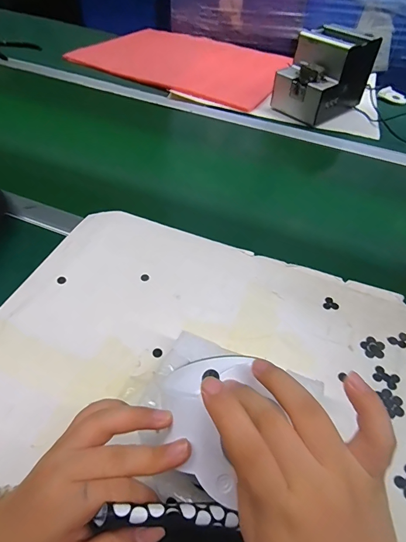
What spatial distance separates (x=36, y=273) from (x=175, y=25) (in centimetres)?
103.4

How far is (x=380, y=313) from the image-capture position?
1.397 ft

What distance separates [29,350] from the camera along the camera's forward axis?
1.224 feet

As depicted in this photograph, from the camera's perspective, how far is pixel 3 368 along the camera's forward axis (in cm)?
35.7

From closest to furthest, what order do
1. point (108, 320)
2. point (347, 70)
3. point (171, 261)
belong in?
point (108, 320), point (171, 261), point (347, 70)

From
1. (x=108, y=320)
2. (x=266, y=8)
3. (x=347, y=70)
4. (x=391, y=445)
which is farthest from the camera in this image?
(x=266, y=8)

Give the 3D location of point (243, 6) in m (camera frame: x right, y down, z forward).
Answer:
(0.115, -0.756, 1.007)

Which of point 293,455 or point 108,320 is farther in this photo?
point 108,320

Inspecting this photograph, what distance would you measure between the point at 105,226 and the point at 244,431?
1.288 feet

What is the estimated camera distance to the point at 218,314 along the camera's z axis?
427 millimetres

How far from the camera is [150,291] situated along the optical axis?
1.432ft

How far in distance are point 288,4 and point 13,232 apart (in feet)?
3.210

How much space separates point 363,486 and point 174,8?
129.0cm

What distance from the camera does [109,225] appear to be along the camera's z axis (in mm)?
496

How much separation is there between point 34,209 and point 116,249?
0.160 meters

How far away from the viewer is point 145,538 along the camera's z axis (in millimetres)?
200

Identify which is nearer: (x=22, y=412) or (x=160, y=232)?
(x=22, y=412)

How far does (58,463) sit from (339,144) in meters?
0.733

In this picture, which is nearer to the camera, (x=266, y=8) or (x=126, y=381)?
(x=126, y=381)

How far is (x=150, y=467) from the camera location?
0.669 ft

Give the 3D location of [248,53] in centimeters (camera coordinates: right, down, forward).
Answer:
(13.3, -63.0, 102.0)

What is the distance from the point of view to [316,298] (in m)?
0.441

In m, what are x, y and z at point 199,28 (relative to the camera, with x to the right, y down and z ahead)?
(-0.012, -0.744, 1.083)
